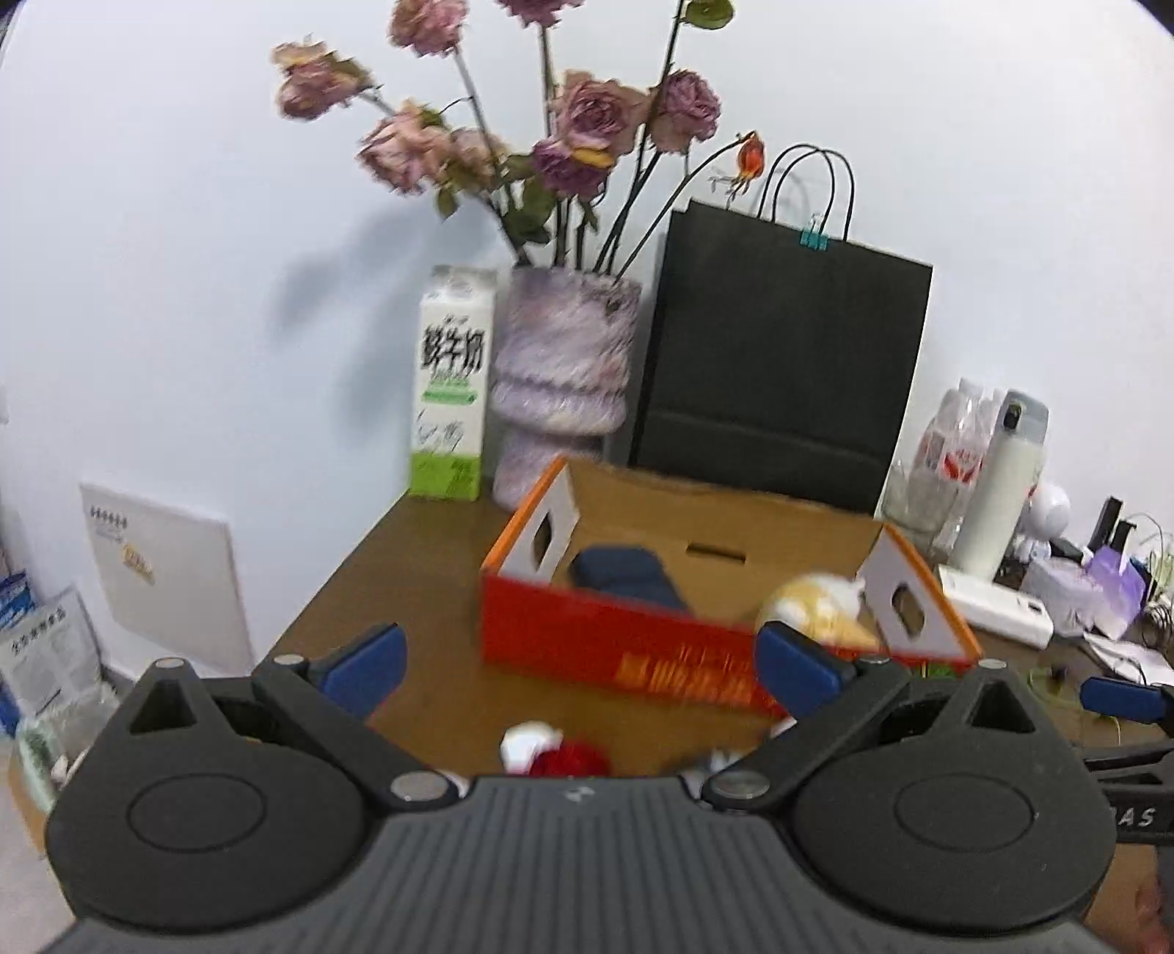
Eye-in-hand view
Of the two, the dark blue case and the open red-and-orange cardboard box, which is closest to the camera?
The open red-and-orange cardboard box.
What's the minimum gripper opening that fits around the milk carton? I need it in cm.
7.2 cm.
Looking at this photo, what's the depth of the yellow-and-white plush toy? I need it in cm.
34.5 cm.
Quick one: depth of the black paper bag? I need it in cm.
48.3 cm.
